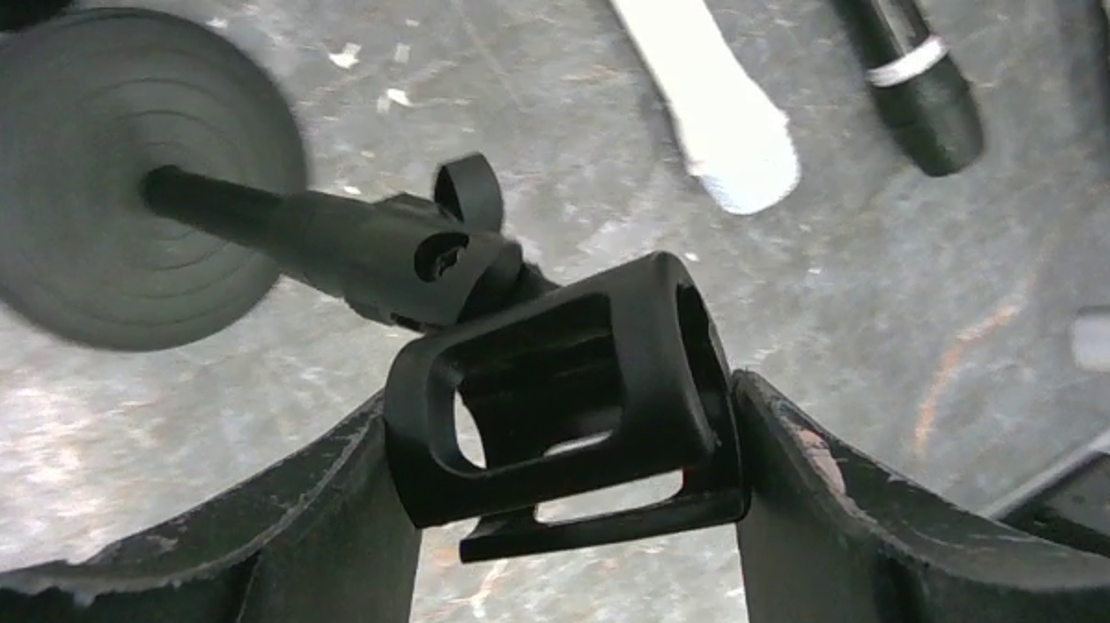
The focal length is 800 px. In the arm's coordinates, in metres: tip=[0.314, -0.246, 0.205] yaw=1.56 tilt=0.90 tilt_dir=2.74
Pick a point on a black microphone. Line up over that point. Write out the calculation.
Black microphone: pixel (920, 91)
Spot straight below the gripper: (372, 297)
Gap right in the image ≈ 0.269 m
Gap up in the image ≈ 0.097 m
Image right, in the arm's axes = (cos(yaw), sin(yaw)) = (cos(1.56), sin(1.56)) = (0.011, 1.000)
Image up, in the arm's axes = (-sin(yaw), cos(yaw)) = (-1.000, 0.011)
Move = gap right · image right + gap up · image up = 0.269 · (0.011, 1.000) + 0.097 · (-1.000, 0.011) = (-0.094, 0.270) m
Target = tip + move = (0.314, -0.246) + (-0.094, 0.270) = (0.220, 0.024) m
Length of the move = √((-0.094)² + 0.270²) = 0.286 m
Already lined up (within 0.02 m)? 0.286 ≥ 0.02, so no
